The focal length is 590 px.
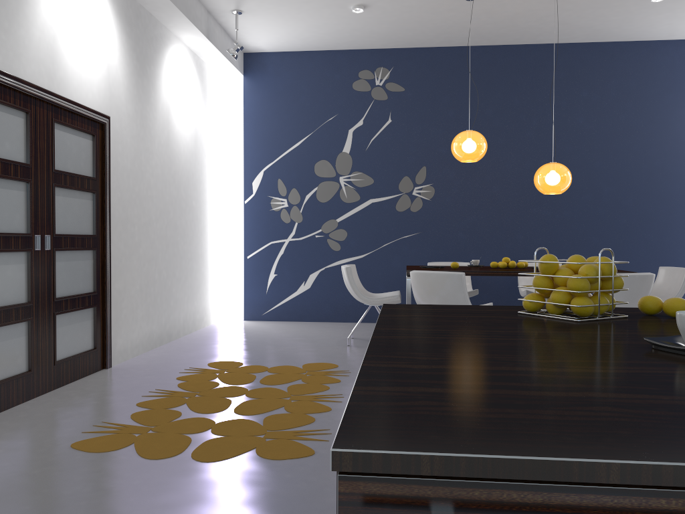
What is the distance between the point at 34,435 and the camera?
125 inches

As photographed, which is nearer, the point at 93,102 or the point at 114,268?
the point at 93,102

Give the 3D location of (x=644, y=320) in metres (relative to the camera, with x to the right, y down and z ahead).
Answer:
(0.74, 0.15, 1.45)

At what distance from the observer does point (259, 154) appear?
7738 millimetres

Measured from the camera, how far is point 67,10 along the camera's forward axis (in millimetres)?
4246

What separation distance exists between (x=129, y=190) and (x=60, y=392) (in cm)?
189

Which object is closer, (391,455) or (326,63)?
(391,455)

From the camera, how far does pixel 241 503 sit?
2.36m

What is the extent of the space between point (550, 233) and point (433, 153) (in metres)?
1.76

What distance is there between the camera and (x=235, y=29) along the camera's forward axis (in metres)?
6.87

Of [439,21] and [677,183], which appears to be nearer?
[439,21]

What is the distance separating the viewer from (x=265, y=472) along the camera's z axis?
267cm

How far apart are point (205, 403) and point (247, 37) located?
4.89 meters

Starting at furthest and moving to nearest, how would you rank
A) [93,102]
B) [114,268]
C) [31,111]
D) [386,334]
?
[114,268] > [93,102] > [31,111] > [386,334]

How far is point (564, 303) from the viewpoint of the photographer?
1.46 meters

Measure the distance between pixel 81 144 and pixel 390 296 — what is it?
3.08 meters

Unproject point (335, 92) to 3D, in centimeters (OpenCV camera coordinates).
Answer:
(-9, -212, 761)

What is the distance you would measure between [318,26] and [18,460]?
550cm

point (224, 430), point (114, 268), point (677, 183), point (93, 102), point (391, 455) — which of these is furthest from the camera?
point (677, 183)

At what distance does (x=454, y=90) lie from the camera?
745 centimetres

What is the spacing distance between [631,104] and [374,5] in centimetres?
345

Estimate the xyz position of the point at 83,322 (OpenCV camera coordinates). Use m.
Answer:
(-1.99, 0.50, 4.54)

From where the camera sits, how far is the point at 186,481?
257 cm
